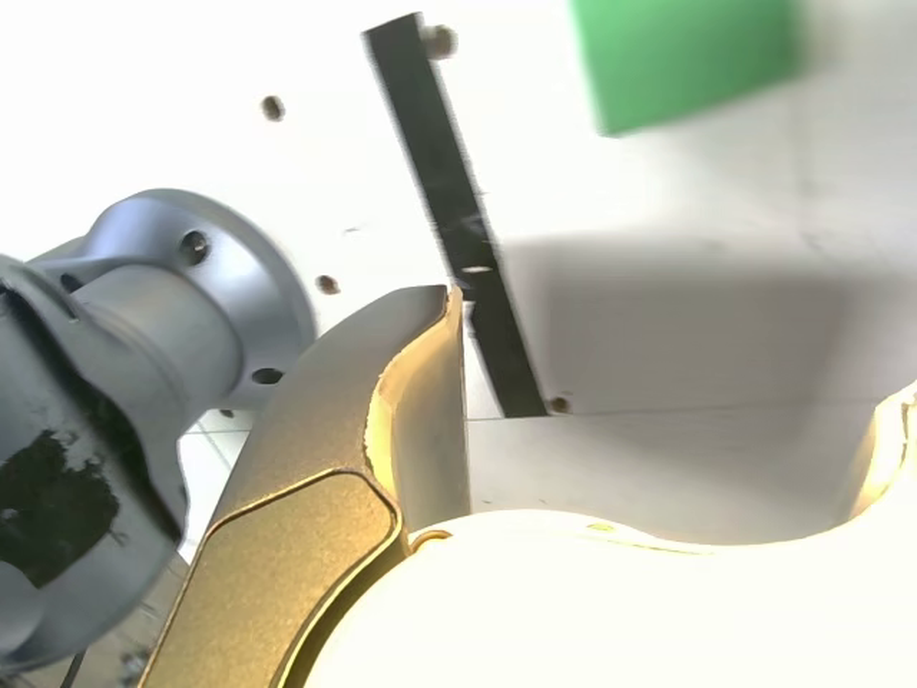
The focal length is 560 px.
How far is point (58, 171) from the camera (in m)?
0.231
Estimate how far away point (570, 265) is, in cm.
18.9
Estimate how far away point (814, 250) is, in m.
0.163
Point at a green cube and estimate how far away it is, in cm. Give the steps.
Position in the image: (664, 58)
Edges: (586, 67), (798, 67)
Size in the image = 798 − 586 = 212 px
Physical size ≈ 4.1 cm
Depth = focal length × physical size / size in the image = 560 × 4.1 / 212 = 10.8 cm
